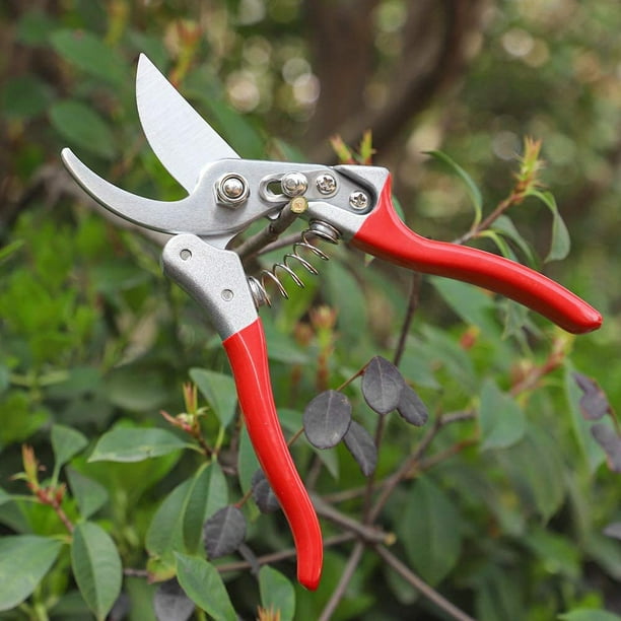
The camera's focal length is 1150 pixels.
More than 0.04 m wide: is that true of the curved cutting blade near <176, 127>?
No.
What's the minimum gripper opening that fits around the green leaf near <430, 531>? Reply in plain English.
I'd put it at 0.030 m.
How wide is the coil spring near <296, 258> from the gripper's point of view? Reply in plain English.
Just about 0.013 m.
need width of the garden shears near <240, 294>
Reply in plain English.
Maybe 0.081 m.
Could you tell me how long the garden shears near <240, 294> is in the real world? Reply in plain English.
I make the garden shears near <240, 294> about 0.200 m.
Work out how long the red handle grip near <274, 446> is. Reply in plain English.
Best guess, 0.091 m.
